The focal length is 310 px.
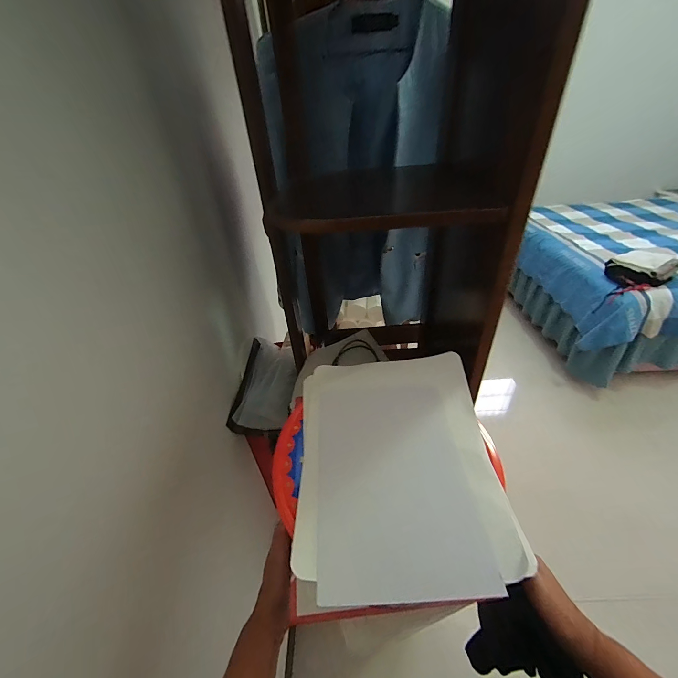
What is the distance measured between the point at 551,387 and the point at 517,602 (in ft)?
6.414

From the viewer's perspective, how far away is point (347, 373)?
16.94 inches

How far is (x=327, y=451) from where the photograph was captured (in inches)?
13.46

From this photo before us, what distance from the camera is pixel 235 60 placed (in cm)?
33.1

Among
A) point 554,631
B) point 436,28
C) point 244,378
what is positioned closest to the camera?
point 554,631

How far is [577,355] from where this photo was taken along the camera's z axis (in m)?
1.760

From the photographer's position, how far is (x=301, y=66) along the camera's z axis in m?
0.510

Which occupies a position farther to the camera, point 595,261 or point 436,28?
point 595,261

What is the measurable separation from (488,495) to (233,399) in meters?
0.496

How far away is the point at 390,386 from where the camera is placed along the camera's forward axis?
406mm

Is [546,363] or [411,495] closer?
[411,495]

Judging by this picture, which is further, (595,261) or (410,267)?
(595,261)

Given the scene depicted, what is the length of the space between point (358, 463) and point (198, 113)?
0.649 m

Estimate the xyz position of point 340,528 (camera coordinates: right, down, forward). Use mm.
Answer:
(1, 179, 290)

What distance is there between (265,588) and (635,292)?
1.995 metres

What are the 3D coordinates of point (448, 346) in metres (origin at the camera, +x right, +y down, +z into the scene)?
(0.228, 0.015, 0.640)

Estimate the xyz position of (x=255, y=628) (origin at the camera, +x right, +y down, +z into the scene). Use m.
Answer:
(-0.083, 0.288, 0.307)

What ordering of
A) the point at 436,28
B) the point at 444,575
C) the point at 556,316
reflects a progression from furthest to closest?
the point at 556,316 → the point at 436,28 → the point at 444,575

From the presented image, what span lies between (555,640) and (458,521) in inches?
5.83

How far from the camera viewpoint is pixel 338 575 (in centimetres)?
26.3

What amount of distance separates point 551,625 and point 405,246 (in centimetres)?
61.9

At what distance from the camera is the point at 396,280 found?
0.726m

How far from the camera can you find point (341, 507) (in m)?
0.305
